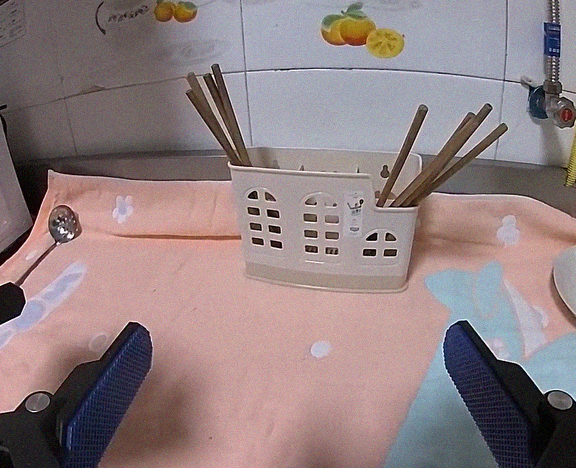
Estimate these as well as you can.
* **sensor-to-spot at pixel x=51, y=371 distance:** 30.7 cm
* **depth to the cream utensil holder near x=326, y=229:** 36.8 cm
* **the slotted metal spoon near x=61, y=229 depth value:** 52.6 cm
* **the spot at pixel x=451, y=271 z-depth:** 41.7 cm
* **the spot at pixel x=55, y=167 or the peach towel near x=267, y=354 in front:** the peach towel near x=267, y=354
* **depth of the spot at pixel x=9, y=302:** 14.2 cm
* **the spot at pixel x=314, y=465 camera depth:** 23.3 cm
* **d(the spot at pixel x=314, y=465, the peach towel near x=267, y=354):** 12.3 cm
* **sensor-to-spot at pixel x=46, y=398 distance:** 6.8 cm
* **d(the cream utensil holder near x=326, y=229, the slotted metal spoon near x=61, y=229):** 44.6 cm
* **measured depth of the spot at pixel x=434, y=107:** 40.8 cm
